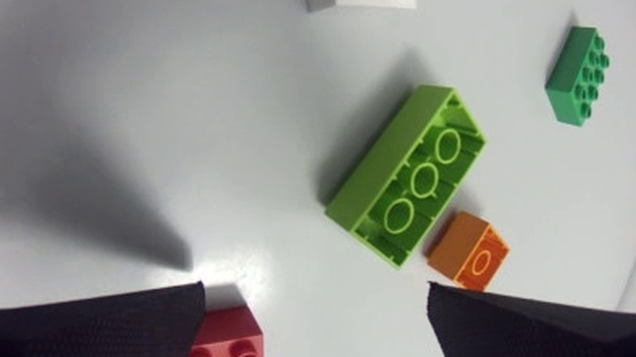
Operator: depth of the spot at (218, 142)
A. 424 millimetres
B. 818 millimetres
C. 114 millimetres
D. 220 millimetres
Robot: C.
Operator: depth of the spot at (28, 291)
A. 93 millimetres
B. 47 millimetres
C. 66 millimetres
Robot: A.
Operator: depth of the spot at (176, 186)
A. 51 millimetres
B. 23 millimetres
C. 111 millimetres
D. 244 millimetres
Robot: C.
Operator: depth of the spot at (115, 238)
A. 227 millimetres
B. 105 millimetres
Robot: B.
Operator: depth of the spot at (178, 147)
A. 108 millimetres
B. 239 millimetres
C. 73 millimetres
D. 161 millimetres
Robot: A.
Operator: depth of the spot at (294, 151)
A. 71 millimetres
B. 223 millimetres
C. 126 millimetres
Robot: C.
